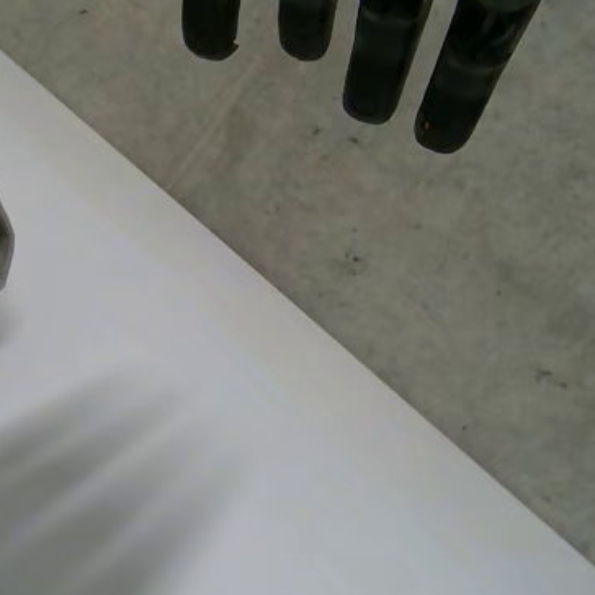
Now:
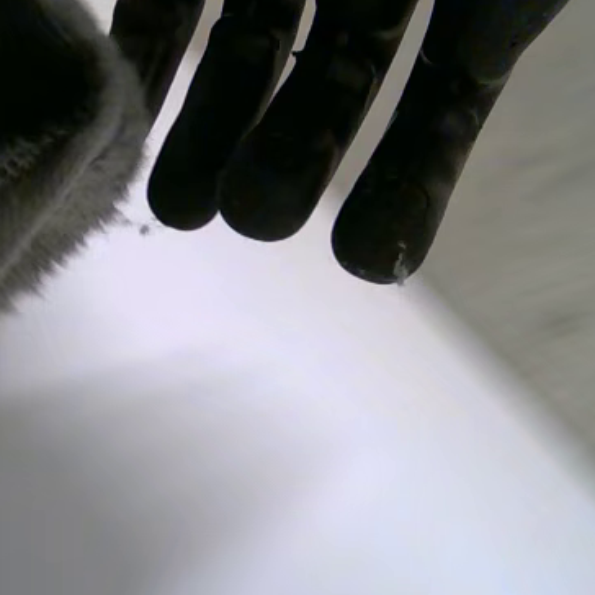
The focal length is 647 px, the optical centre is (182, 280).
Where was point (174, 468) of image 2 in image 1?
[68, 387]
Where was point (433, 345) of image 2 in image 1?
[259, 290]
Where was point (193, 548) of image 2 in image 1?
[96, 444]
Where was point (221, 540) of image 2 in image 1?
[117, 437]
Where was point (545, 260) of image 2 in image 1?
[337, 210]
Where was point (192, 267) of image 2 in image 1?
[49, 233]
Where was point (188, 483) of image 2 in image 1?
[82, 397]
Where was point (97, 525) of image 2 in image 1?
[14, 431]
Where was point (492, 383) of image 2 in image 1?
[309, 317]
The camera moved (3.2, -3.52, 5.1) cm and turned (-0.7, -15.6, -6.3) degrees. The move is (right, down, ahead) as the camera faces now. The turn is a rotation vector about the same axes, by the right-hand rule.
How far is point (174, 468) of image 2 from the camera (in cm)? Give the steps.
Same point in image 1: (68, 387)
Lens distortion: small
Corrected for the turn = (68, 387) rotated by (0.7, 15.6, 6.3) degrees = (235, 374)
Parallax in y = 374 - 468 = -94 px
Pixels from centre = 374 - 280 = 94 px
Depth = (focal length * move down - pixels from centre * move ahead) / parallax = (647 * (-3.52) - 94 * 5.1) / (-94) = (-2277.44 - 479.4) / (-94) = -2756.84 / (-94) = 29.3 cm
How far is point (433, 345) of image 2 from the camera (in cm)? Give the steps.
Same point in image 1: (259, 290)
Lens distortion: small
Corrected for the turn = (259, 290) rotated by (0.7, 15.6, 6.3) degrees = (447, 302)
Parallax in y = 302 - 345 = -43 px
Pixels from centre = 302 - 280 = 22 px
Depth = (focal length * move down - pixels from centre * move ahead) / parallax = (647 * (-3.52) - 22 * 5.1) / (-43) = (-2277.44 - 112.2) / (-43) = -2389.64 / (-43) = 55.6 cm
